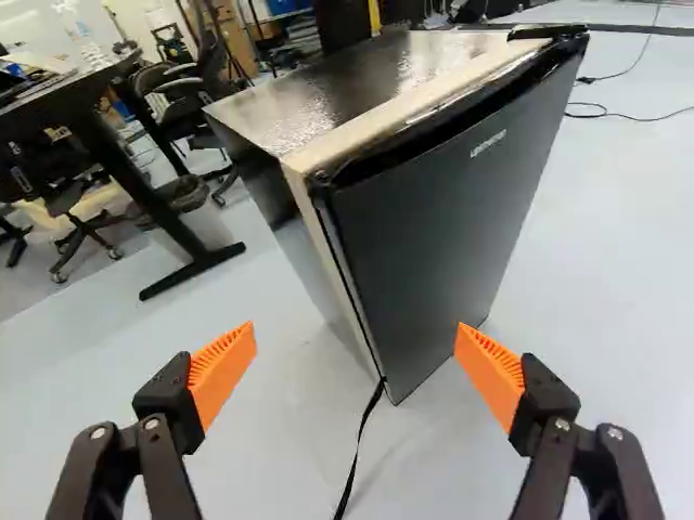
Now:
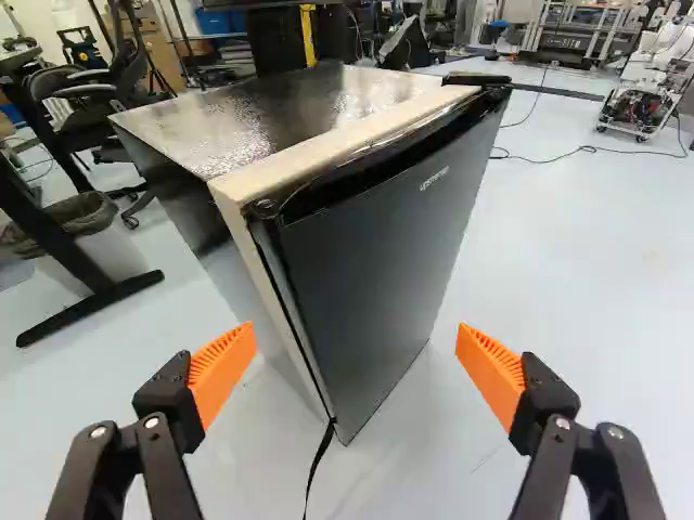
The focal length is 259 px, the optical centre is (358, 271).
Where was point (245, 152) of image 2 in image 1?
[308, 130]
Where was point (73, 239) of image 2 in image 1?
[177, 215]
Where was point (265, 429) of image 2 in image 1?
[325, 382]
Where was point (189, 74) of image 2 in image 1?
[261, 58]
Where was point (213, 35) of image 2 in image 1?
[280, 15]
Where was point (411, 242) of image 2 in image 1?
[465, 210]
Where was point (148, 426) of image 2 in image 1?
on the gripper
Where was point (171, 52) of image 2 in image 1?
[245, 38]
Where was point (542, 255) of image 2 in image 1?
[639, 231]
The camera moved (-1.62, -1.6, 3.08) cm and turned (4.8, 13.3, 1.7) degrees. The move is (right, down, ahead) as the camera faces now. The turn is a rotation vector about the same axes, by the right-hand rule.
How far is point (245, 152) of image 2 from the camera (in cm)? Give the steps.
In image 1: (308, 130)
Lens distortion: small
Without the rotation = (308, 130) rotated by (-4.8, -13.3, -1.7) degrees = (241, 150)
Shift in x = 241 − 245 = -4 px, too small to triangulate
Depth ≈ 25.8 cm
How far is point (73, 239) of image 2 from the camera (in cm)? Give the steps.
In image 1: (177, 215)
Lens distortion: too large to triangulate
Depth ≈ 90.4 cm
